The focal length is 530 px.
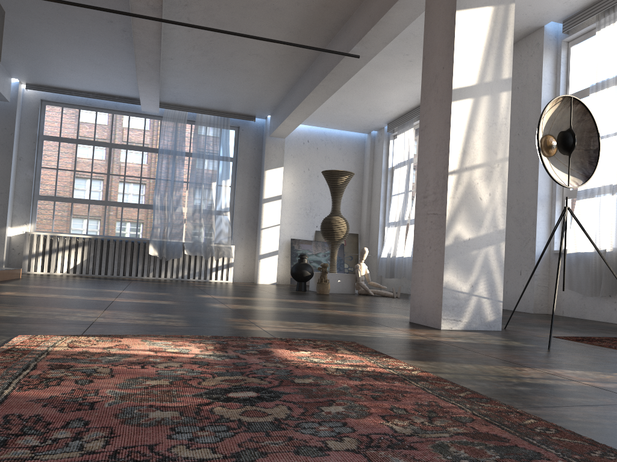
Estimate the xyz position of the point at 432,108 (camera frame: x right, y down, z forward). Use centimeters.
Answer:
(91, -121, 479)

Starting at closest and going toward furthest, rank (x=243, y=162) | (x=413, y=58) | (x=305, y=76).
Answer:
(x=413, y=58) → (x=305, y=76) → (x=243, y=162)

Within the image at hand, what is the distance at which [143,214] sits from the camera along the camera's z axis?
39.6ft

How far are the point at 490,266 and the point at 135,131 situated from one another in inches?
389

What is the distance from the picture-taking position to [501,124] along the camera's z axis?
15.2 ft

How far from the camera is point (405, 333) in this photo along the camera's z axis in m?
3.94

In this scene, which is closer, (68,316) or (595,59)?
(68,316)

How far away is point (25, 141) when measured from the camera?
11396 mm

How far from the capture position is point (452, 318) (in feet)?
14.5

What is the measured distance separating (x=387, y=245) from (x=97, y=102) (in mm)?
7220

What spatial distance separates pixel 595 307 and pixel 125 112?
33.8 feet

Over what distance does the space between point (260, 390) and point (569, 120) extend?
364cm

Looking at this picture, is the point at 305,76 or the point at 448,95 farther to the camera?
the point at 305,76

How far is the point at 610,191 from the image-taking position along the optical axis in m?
6.38

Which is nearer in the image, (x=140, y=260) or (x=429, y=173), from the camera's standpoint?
(x=429, y=173)

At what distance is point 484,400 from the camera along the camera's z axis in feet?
6.31

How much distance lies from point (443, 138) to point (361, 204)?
9.23 meters

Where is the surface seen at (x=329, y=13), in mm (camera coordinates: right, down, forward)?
(-30, -3170, 7370)

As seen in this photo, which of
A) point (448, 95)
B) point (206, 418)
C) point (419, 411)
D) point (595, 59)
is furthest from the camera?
point (595, 59)

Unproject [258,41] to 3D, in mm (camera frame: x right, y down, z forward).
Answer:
(-1148, -3180, 8434)

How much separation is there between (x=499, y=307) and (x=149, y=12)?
5426 mm

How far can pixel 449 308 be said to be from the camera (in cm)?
442

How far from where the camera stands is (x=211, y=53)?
356 inches
